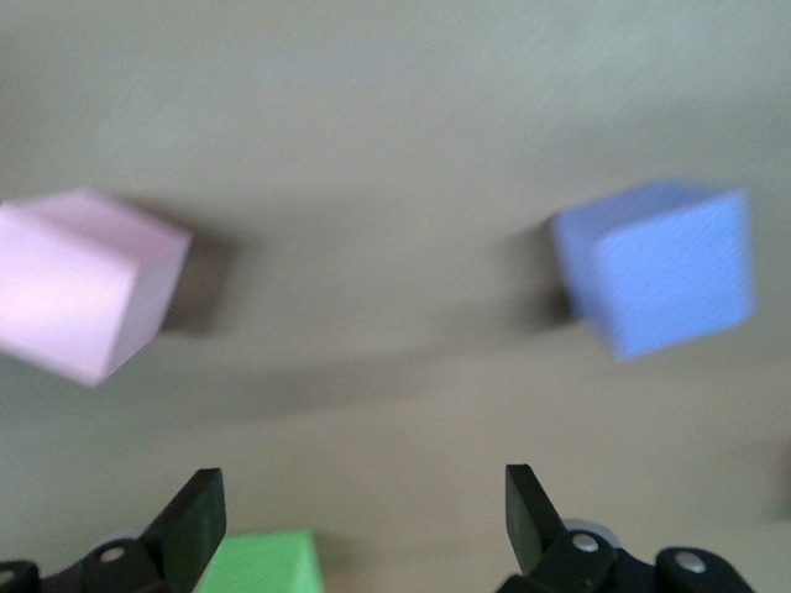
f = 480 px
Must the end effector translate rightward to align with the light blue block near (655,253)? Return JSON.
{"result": true}
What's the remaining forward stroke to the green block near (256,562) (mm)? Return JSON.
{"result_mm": 127}
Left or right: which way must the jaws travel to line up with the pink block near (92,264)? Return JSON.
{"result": "left"}
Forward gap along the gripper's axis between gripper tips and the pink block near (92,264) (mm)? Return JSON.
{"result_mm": 48}
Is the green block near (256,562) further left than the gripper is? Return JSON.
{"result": true}
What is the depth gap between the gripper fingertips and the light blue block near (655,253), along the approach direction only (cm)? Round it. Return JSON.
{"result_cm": 4}
